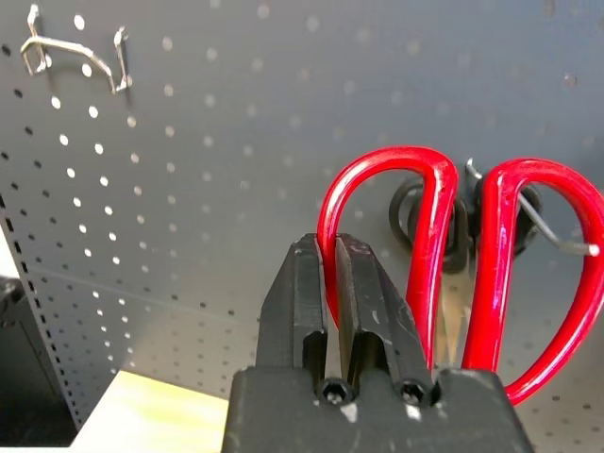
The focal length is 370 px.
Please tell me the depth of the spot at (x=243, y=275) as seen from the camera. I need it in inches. roughly 10.8 in
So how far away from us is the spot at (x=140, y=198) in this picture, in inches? roughly 10.0 in
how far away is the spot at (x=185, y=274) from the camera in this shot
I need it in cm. roughly 28.6 cm
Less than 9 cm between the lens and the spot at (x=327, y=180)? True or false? false
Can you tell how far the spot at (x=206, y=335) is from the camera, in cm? roughly 32.4 cm
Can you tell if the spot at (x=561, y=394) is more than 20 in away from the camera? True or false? false
